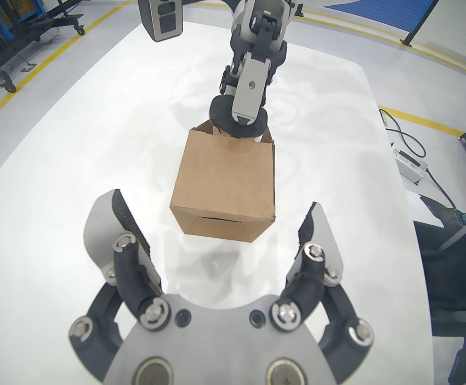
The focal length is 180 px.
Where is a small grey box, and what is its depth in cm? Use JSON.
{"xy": [409, 164], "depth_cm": 99.0}
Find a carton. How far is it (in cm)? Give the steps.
Position in the image: (225, 190)
Endpoints: (177, 175), (274, 186)
Apparent size = √((274 − 177)² + (186 − 175)²) = 98 px
Real size ≈ 7.9 cm
Depth = focal length × real size ÷ apparent size = 180 × 7.9 ÷ 98 = 14.5 cm
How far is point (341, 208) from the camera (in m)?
0.233
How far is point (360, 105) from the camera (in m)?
0.345
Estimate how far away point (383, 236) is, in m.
0.219
